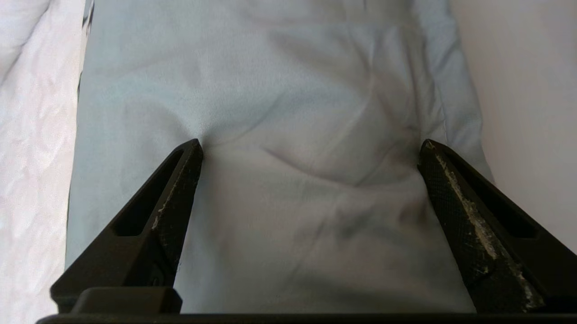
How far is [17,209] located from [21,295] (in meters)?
0.256

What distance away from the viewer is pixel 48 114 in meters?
0.775

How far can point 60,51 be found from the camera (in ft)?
2.626

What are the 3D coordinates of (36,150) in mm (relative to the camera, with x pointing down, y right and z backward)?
(-37, -687, -781)

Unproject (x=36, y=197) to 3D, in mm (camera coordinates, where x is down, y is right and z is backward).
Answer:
(84, -630, -717)

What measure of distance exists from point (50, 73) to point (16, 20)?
0.297 metres

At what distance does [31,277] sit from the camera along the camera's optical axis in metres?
0.646

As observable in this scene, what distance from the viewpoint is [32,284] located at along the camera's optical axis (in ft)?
2.089

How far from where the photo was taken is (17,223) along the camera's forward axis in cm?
76.8

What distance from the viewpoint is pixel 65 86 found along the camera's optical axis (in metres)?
0.731

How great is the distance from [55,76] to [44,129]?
0.500ft

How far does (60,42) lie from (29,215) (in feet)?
1.580

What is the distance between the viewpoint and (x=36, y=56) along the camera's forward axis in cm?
91.9

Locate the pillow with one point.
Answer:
(288,90)

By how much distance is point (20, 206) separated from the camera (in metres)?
0.775
